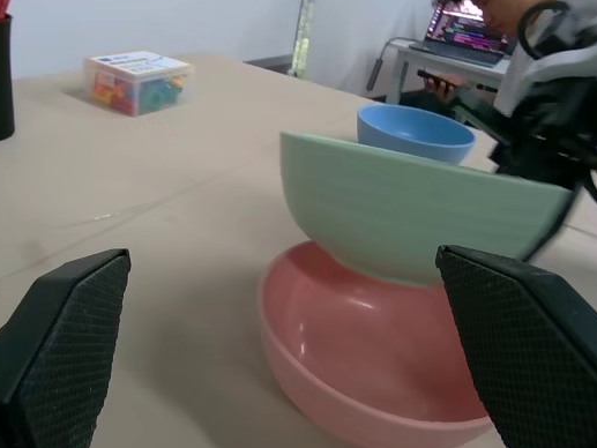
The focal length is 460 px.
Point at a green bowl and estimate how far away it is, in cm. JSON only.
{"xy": [379, 209], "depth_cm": 19.5}
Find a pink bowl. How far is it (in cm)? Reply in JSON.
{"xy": [364, 351], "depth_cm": 26.1}
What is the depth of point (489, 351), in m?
0.082
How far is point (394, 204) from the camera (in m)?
0.191
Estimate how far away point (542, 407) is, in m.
0.067
